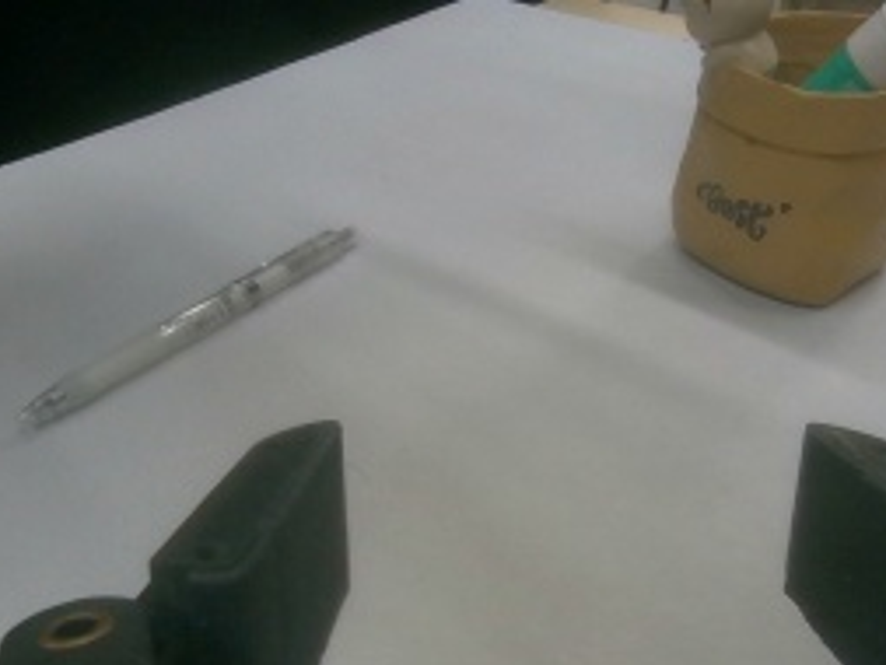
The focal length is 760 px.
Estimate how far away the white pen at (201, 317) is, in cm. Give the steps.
True size ≈ 14.5 cm
Opposite edges: (23, 419), (352, 233)
Size in the image = √((352 − 23)² + (419 − 233)²) = 378 px
Depth = focal length × true size ÷ size in the image = 760 × 14.5 ÷ 378 = 29.2 cm
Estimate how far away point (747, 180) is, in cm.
25.4
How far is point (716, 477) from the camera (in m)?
0.220
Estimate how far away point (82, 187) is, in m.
0.395
